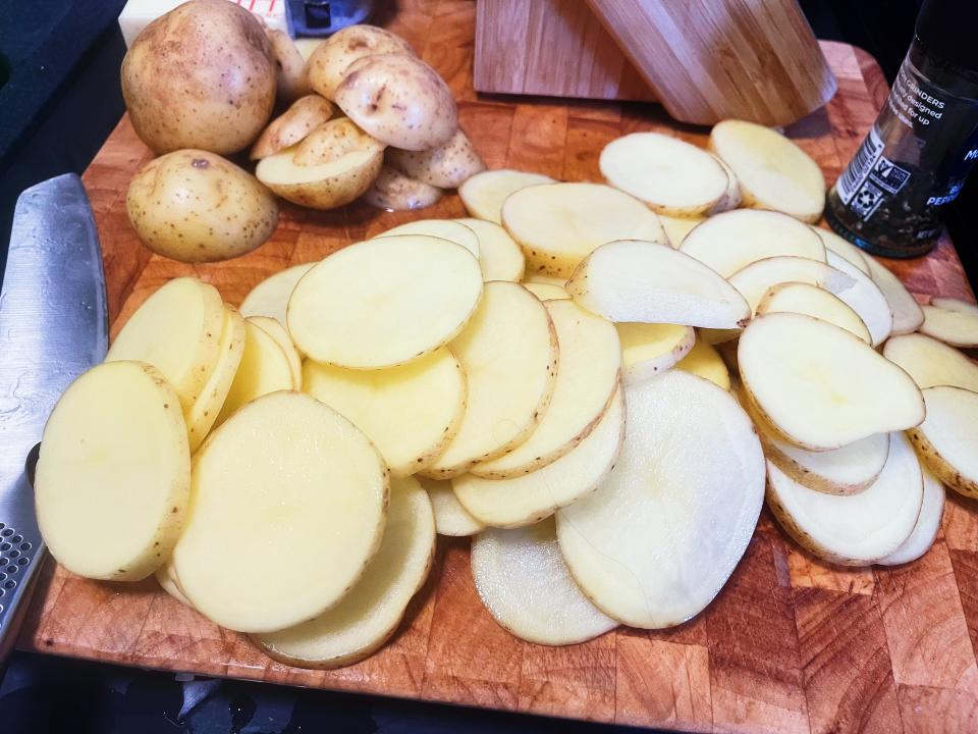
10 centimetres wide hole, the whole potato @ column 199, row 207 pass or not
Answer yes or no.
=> yes
